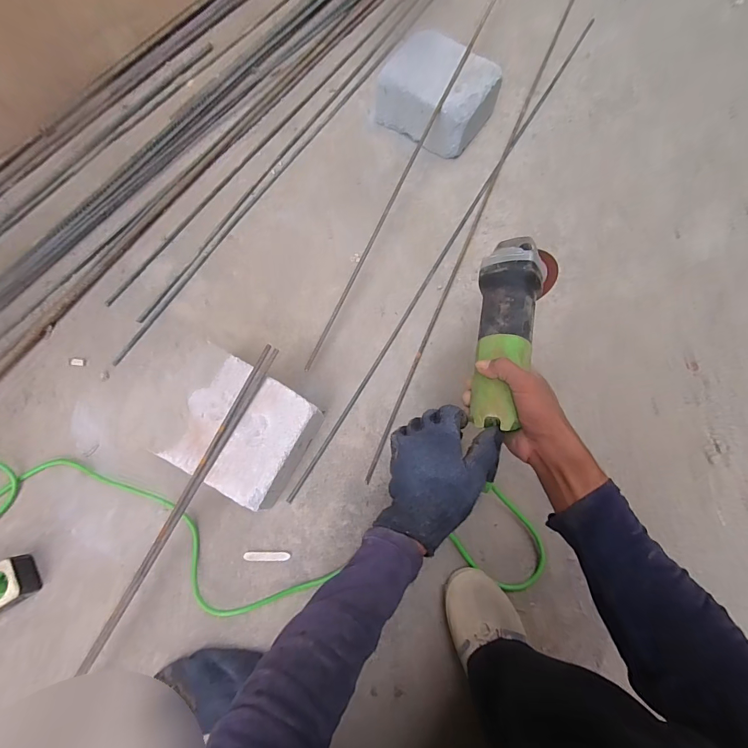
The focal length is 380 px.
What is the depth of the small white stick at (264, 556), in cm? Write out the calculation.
Endpoints: (242, 556), (291, 556)
Physical size ≈ 7.0 cm
Size in the image = 291 − 242 = 49 px
Depth = focal length × physical size ÷ size in the image = 380 × 7.0 ÷ 49 = 54.3 cm
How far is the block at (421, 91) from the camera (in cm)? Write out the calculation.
Endpoints: (384, 65), (486, 121)
Physical size ≈ 23.3 cm
Size in the image = √((486 − 384)² + (121 − 65)²) = 116 px
Depth = focal length × physical size ÷ size in the image = 380 × 23.3 ÷ 116 = 76.3 cm
